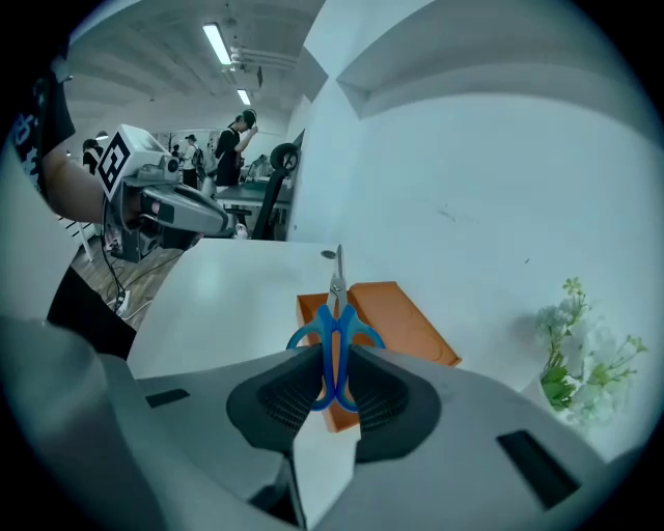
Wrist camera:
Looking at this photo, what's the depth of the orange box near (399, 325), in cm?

30 cm

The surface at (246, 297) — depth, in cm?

35 cm

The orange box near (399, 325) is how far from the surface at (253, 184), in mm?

1849 mm

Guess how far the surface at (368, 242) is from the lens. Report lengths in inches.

21 in

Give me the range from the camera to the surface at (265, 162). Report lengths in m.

3.18 m

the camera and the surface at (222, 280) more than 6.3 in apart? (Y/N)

Y

